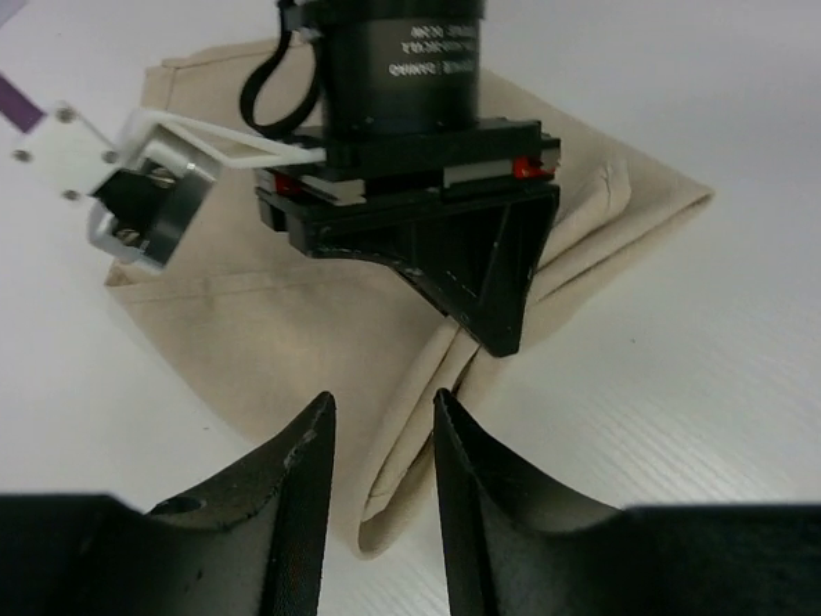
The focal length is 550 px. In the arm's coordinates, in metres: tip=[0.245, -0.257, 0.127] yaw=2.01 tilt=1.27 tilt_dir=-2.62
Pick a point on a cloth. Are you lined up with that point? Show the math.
Cloth: pixel (265, 325)
Where the gripper would land, going straight down: (441, 463)
Error right in the image ≈ -0.092 m
Error up in the image ≈ 0.075 m
Image right, in the arm's axes = (cos(yaw), sin(yaw)) = (cos(2.01), sin(2.01)) = (-0.425, 0.905)
Image up, in the arm's axes = (-sin(yaw), cos(yaw)) = (-0.905, -0.425)
Move = error right × image right + error up × image up = -0.092 × (-0.425, 0.905) + 0.075 × (-0.905, -0.425) = (-0.029, -0.115) m
New position = tip + move = (0.245, -0.257) + (-0.029, -0.115) = (0.216, -0.372) m
Length of the move = √((-0.029)² + (-0.115)²) = 0.119 m
Lined up (within 0.02 m)? 0.119 ≥ 0.02, so no
